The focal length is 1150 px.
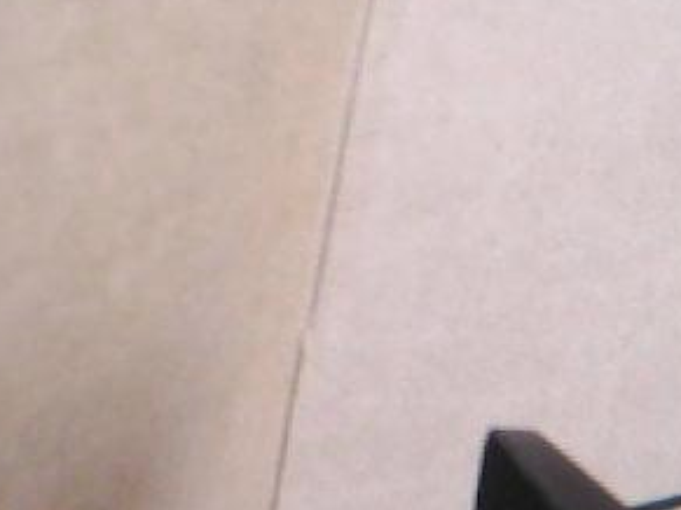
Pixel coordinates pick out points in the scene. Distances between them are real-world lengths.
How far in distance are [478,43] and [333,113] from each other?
3.2 centimetres

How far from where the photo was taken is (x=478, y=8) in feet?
0.623

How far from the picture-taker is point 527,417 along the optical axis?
228 mm

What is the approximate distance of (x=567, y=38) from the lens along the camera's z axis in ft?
0.672

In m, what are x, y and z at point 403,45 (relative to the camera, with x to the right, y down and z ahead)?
(0.010, -0.033, 0.182)

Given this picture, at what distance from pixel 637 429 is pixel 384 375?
77mm

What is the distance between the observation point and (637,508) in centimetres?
26.1

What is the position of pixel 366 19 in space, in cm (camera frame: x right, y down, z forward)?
(0.4, -3.6, 17.6)

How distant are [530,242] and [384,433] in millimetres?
44

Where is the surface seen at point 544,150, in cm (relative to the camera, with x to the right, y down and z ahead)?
(3.6, -1.9, 20.9)

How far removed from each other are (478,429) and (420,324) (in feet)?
0.097

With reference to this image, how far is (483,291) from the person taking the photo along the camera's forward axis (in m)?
0.210

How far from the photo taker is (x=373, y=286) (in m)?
0.193

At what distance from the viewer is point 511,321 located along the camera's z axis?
0.712ft

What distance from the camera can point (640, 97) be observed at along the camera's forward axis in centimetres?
22.2

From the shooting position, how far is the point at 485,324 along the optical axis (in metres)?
0.213

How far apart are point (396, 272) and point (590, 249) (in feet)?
0.160

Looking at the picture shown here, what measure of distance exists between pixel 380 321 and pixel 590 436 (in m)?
0.068
